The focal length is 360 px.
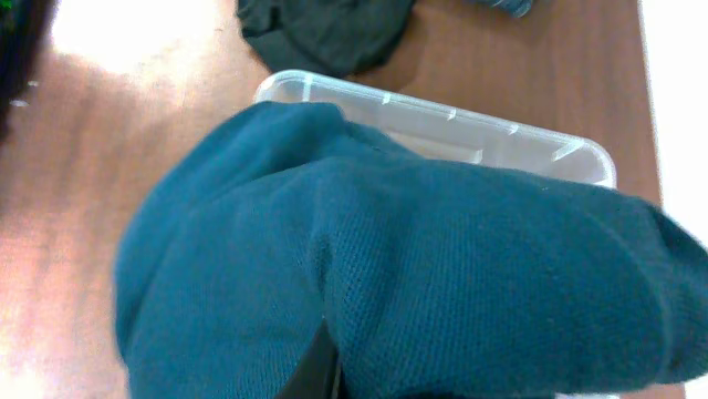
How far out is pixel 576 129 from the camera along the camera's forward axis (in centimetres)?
46.2

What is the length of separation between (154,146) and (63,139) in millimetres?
80

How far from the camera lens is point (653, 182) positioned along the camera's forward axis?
467mm

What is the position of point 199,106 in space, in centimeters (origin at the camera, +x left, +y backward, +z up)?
(15.7, -37.0, 9.4)

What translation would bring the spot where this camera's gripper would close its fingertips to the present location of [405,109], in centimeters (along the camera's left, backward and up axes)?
(-4.1, -17.3, 10.1)

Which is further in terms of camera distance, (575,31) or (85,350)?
(575,31)

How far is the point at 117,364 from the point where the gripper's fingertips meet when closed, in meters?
0.308

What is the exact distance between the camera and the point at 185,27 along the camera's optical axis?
0.387 metres

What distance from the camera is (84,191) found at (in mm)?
331

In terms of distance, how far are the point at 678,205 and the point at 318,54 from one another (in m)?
0.473

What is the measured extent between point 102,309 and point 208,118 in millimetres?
202

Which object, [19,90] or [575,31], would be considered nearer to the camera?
[19,90]

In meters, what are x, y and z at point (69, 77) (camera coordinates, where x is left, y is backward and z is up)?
(0.279, -0.352, 0.120)

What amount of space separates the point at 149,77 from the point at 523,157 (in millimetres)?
374

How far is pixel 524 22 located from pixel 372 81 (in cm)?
24.6

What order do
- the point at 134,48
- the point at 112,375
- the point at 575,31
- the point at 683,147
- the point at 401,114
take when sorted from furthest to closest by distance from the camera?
the point at 575,31
the point at 683,147
the point at 134,48
the point at 112,375
the point at 401,114

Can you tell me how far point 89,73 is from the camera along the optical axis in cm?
35.6

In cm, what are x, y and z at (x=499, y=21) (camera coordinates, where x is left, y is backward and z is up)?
(-19.8, -47.5, 23.5)

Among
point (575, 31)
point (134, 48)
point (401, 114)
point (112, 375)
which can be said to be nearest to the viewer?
point (401, 114)

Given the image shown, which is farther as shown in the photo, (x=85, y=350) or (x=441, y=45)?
(x=441, y=45)

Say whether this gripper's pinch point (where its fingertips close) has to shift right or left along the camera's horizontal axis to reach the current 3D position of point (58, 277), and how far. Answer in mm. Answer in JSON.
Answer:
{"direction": "left", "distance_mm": 257}

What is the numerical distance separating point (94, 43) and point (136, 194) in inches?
6.57

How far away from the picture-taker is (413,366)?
6.5 cm

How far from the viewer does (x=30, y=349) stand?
29.6 cm

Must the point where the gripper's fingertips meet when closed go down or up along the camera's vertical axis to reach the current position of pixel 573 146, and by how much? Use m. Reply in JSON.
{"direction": "up", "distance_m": 0.077}

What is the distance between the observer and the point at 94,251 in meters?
0.322

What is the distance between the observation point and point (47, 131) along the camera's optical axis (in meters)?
0.336
